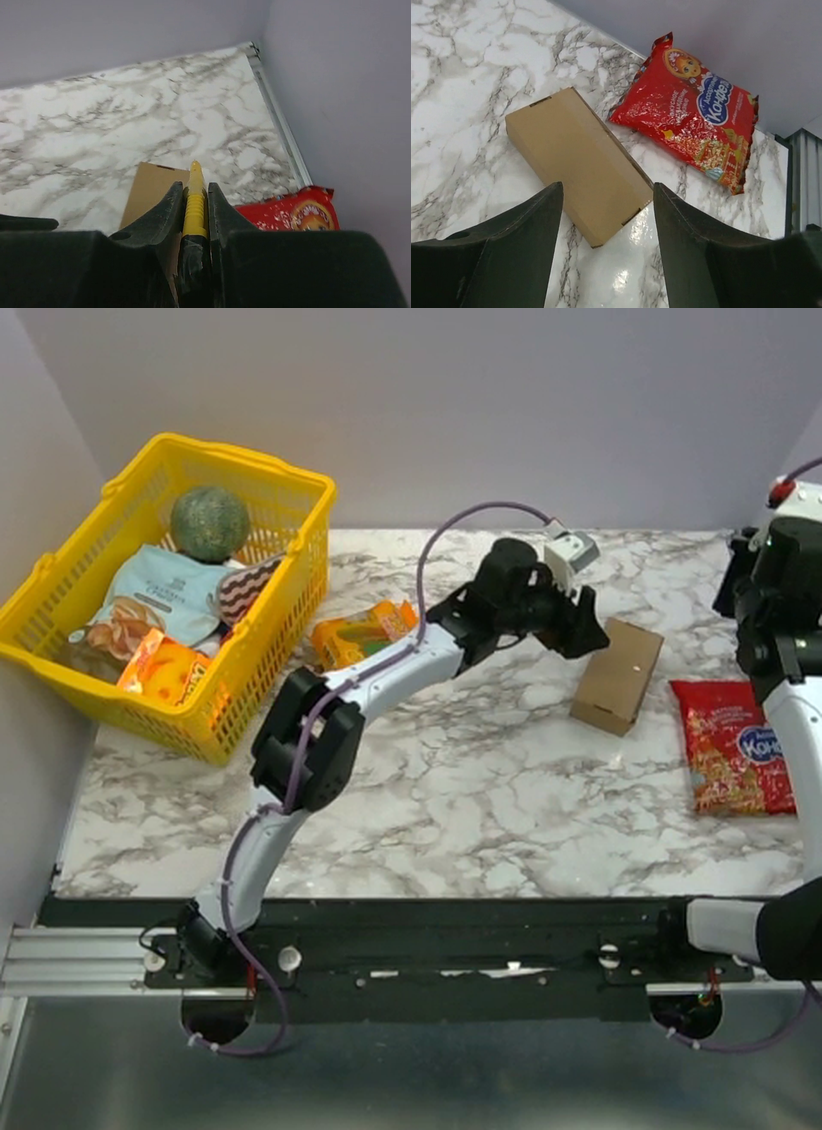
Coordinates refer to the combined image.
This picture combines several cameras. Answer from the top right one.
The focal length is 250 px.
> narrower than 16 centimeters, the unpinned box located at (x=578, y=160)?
Yes.
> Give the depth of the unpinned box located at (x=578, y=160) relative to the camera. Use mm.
291
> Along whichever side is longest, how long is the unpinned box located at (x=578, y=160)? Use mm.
177
